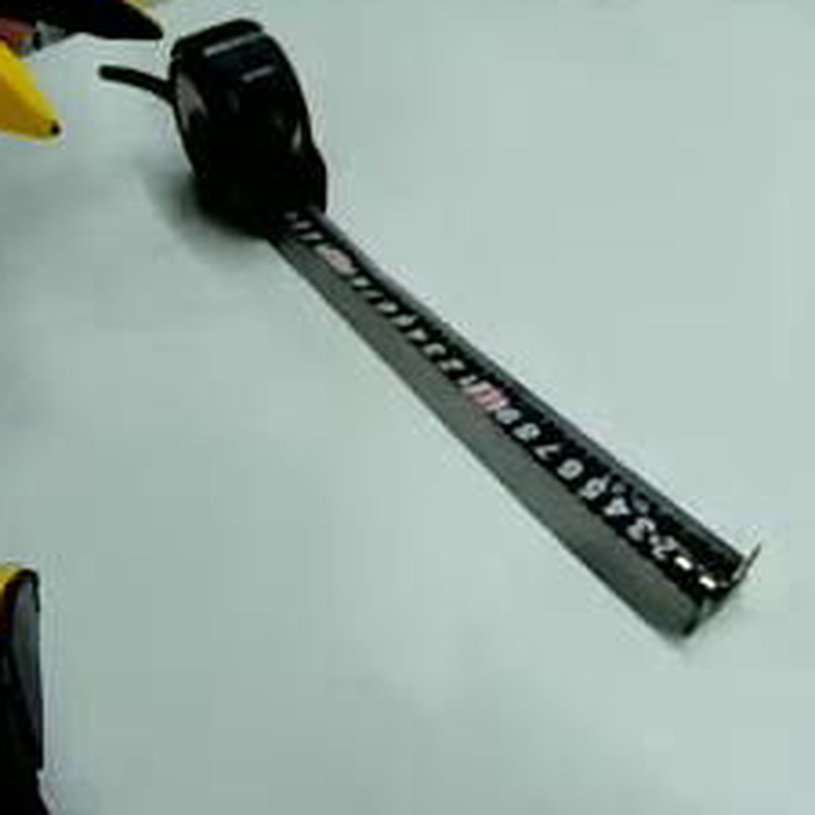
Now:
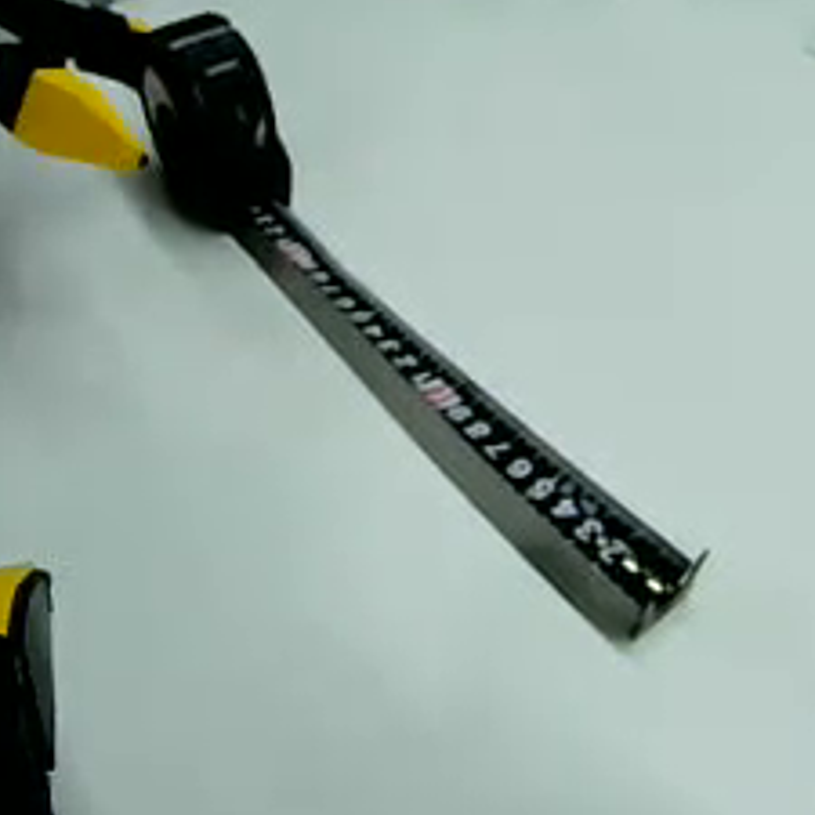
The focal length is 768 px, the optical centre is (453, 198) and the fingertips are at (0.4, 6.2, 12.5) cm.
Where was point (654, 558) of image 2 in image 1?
[706, 554]
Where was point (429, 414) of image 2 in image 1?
[477, 417]
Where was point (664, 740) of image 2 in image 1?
[702, 738]
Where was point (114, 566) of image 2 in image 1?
[140, 569]
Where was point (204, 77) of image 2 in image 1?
[240, 83]
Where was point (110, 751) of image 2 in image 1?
[122, 757]
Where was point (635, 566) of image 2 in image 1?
[688, 563]
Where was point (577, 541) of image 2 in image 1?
[630, 539]
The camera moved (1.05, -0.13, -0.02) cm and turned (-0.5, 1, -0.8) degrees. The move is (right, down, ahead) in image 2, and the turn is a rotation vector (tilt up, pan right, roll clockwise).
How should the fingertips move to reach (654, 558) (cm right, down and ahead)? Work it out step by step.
Match in image 1: (706, 554)
Lens distortion: too large to triangulate
Estimated depth ≈ 19.1 cm
Right of the camera ≈ 5.6 cm
Down from the camera ≈ 9.9 cm
From the fingertips = (right, down, depth) − fingertips = (5.6, 9.9, 19.1) − (0.4, 6.2, 12.5) = (5.2, 3.7, 6.6) cm
Between the fingers? no
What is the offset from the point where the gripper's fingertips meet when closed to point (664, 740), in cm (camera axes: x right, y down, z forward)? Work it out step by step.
Match in image 1: (702, 738)
Lens distortion: too large to triangulate
Estimated depth ≈ 15.5 cm
Right of the camera ≈ 5.4 cm
Down from the camera ≈ 13.8 cm
From the fingertips = (right, down, depth) − fingertips = (5.4, 13.8, 15.5) − (0.4, 6.2, 12.5) = (5.0, 7.6, 3.0) cm
Between the fingers? no
